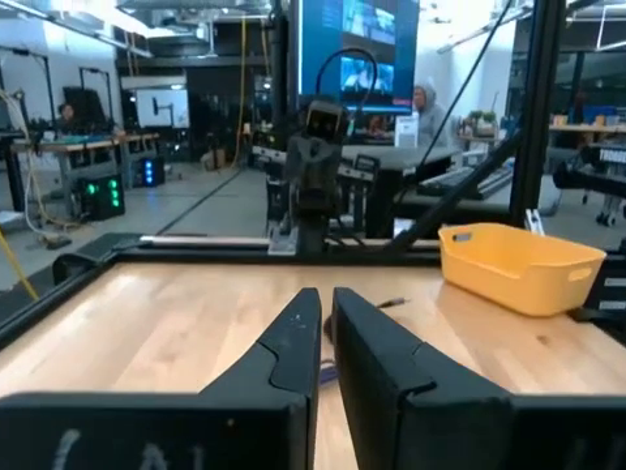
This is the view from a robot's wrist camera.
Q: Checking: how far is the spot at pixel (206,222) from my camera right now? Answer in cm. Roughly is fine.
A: Estimated at 450 cm.
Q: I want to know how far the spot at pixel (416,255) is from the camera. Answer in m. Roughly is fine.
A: Approximately 0.78 m.
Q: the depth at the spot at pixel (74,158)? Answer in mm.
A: About 4895 mm from the camera.
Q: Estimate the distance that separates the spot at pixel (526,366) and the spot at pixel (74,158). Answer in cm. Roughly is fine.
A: Roughly 551 cm.
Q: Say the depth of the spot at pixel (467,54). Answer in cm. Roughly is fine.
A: I'd estimate 493 cm.
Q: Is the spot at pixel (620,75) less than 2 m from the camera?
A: No.
